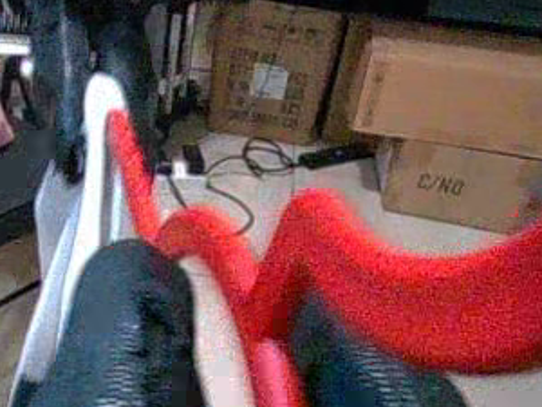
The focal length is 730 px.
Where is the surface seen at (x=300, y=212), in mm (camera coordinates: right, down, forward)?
(3, 1, 72)

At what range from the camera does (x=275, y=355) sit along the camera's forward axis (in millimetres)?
73

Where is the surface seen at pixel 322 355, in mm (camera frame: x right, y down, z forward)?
(5, 15, 71)

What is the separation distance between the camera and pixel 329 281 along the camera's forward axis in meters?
0.071

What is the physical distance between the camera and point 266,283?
73 millimetres

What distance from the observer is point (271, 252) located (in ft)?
0.243

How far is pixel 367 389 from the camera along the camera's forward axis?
68 mm

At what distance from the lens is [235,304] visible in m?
0.076

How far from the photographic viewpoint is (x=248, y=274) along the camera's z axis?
2.99 inches

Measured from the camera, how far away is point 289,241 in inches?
2.85

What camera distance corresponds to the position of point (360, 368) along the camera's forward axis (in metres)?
0.069
